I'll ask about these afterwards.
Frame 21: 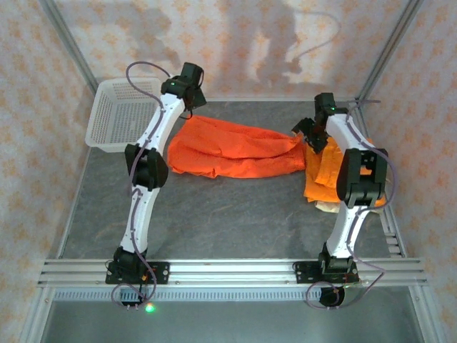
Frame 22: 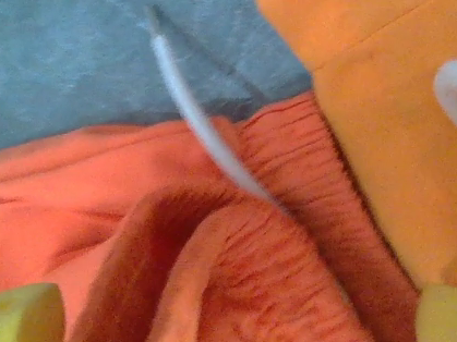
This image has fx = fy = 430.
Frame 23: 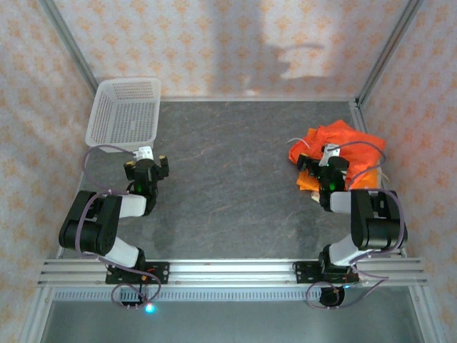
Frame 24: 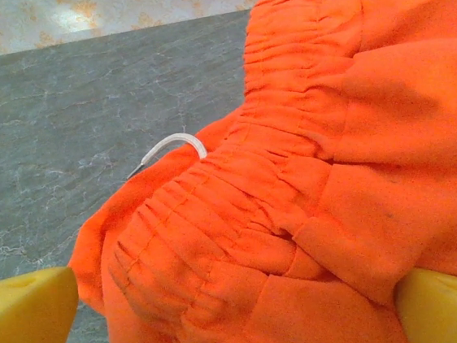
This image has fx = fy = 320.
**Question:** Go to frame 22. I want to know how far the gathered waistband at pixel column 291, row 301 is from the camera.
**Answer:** The camera is 14.2 cm from the gathered waistband at pixel column 291, row 301.

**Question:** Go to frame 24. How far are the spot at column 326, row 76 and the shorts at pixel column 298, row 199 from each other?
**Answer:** 4.0 cm or so.

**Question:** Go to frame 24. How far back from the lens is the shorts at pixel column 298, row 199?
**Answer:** 9.5 cm from the camera.

